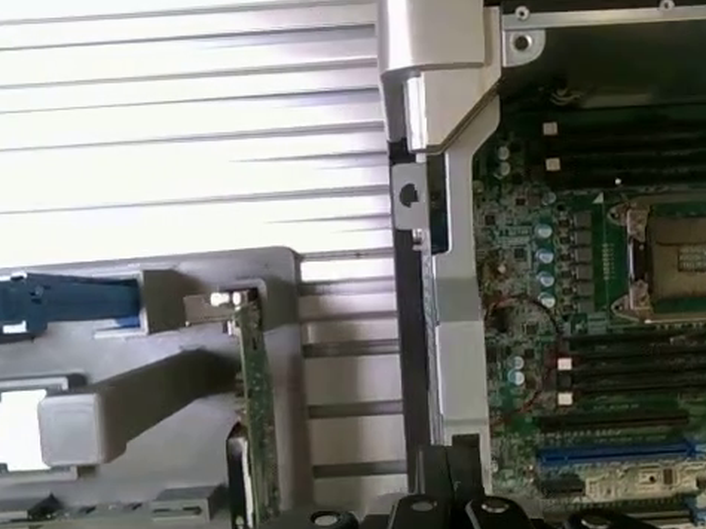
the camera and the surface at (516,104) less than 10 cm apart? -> Nope.
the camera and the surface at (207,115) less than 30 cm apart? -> Nope.
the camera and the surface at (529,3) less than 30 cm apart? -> Yep.
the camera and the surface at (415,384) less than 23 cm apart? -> Nope.
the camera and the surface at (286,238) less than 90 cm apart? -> Yep.
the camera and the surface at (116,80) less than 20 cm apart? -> Nope.
